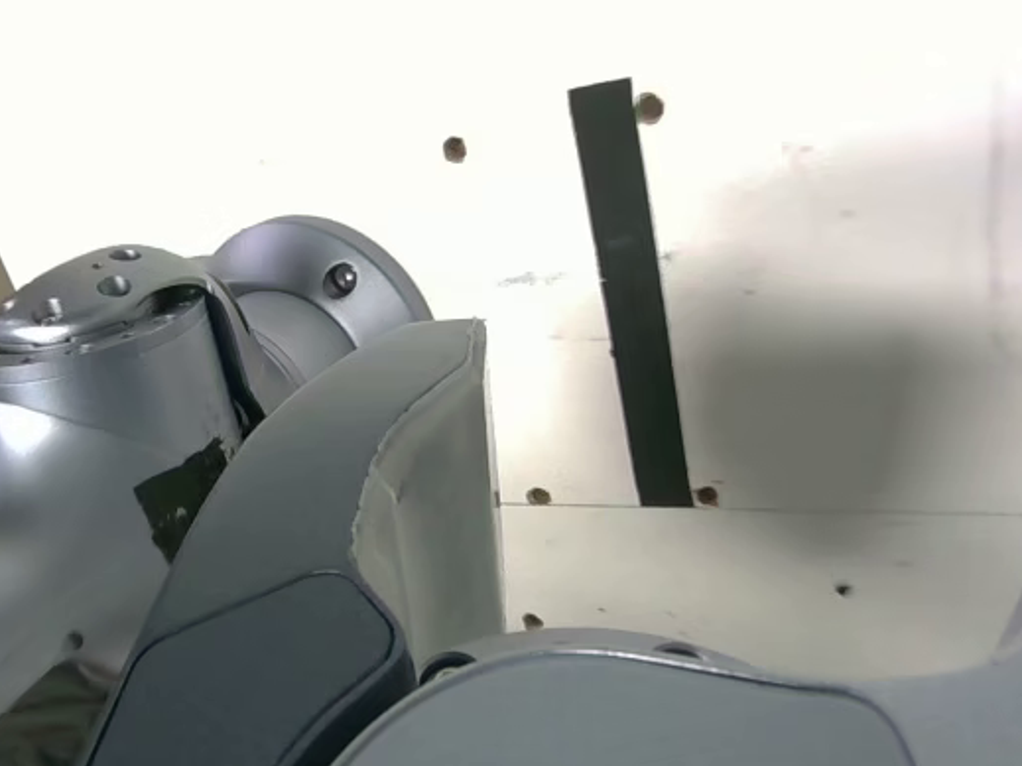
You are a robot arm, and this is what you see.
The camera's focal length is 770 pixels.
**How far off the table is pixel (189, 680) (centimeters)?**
~20.7 cm.

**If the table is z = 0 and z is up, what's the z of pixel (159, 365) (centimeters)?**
~10.7 cm.

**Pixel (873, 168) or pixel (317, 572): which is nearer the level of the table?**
Pixel (873, 168).

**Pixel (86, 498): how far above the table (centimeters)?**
~12.9 cm.

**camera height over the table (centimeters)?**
~24.3 cm.

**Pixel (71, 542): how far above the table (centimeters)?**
~13.6 cm.

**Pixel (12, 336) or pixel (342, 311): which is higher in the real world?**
Pixel (12, 336).

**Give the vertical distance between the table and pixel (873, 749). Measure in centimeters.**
~20.0 cm.

